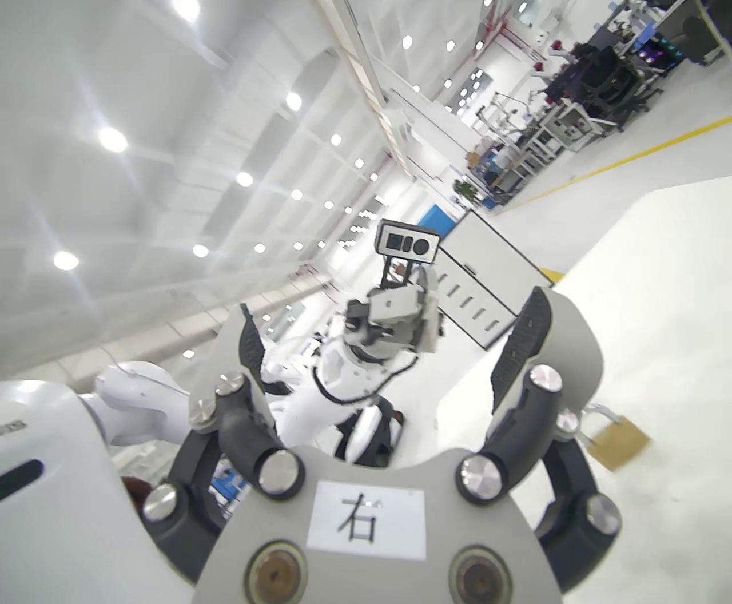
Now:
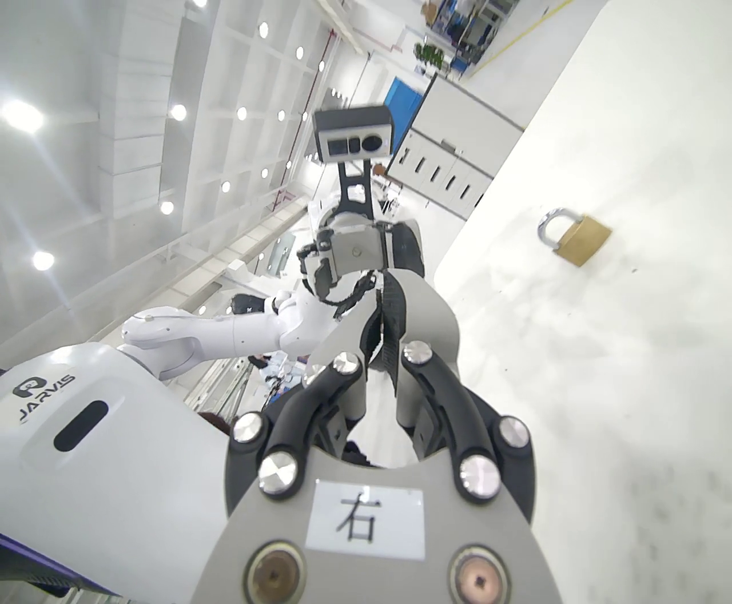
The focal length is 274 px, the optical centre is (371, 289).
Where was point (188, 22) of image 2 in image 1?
[279, 117]
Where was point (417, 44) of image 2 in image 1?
[456, 180]
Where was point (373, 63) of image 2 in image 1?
[416, 185]
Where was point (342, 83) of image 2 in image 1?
[386, 193]
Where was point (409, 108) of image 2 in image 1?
[442, 228]
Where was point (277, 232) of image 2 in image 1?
[290, 299]
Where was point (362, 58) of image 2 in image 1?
[409, 179]
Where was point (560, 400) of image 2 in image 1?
out of view
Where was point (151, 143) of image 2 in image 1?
[210, 195]
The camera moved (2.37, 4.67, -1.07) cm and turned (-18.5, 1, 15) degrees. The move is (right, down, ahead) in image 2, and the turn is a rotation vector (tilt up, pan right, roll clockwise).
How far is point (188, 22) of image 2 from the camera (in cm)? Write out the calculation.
In image 1: (279, 117)
Lens distortion: too large to triangulate
Depth by eye ≈ 271.2 cm
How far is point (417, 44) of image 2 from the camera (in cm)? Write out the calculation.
In image 1: (456, 180)
Lens distortion: too large to triangulate
Depth by eye ≈ 506.8 cm
